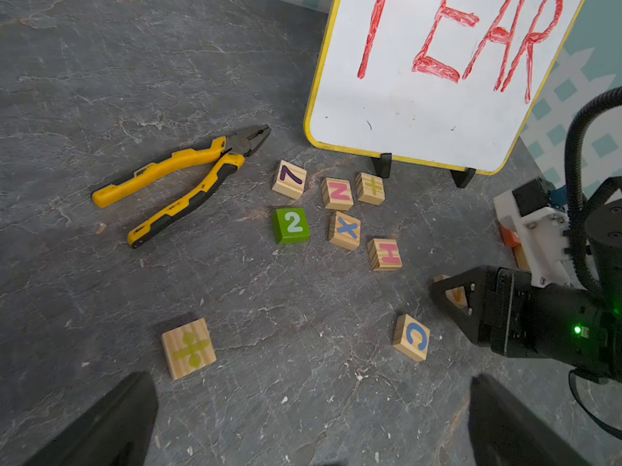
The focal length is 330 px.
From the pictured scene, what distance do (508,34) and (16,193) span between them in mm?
520

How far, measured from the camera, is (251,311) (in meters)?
0.279

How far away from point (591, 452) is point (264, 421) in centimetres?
38.3

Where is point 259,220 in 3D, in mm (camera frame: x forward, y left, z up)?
(315, 49, 12)

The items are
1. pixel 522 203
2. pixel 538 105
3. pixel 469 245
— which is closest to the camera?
pixel 522 203

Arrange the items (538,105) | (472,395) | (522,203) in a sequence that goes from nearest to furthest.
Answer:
(472,395) → (522,203) → (538,105)

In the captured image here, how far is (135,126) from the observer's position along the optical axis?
297mm

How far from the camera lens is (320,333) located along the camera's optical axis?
0.299 m

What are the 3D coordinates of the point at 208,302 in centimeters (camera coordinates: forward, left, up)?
(26.6, 8.1, -5.1)

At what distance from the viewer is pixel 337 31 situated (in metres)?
0.300

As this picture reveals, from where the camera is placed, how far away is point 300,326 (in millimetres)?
293

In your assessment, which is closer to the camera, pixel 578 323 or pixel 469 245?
pixel 578 323

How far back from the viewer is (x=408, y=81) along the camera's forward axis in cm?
36.0

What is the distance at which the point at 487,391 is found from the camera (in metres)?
0.089

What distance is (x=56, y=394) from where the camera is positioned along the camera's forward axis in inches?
8.14

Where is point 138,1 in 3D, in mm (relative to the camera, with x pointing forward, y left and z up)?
(355, 196, 247)

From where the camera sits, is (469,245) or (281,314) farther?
(469,245)

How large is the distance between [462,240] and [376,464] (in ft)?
0.900

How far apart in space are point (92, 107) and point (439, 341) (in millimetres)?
396

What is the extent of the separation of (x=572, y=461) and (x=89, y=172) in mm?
315

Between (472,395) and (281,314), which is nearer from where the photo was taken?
(472,395)

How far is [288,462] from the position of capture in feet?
0.817

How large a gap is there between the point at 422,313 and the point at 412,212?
0.392 feet
